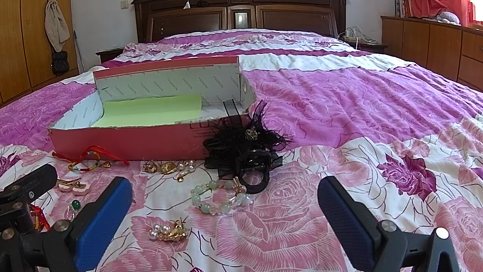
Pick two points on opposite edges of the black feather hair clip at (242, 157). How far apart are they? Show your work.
Physical size ≈ 7.1 cm
Edge pixels: (219, 173), (278, 133)
Size in the image = √((278 − 219)² + (173 − 133)²) = 71 px
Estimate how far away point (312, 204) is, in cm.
16.5
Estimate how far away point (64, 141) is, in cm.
23.8
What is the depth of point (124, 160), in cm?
24.1
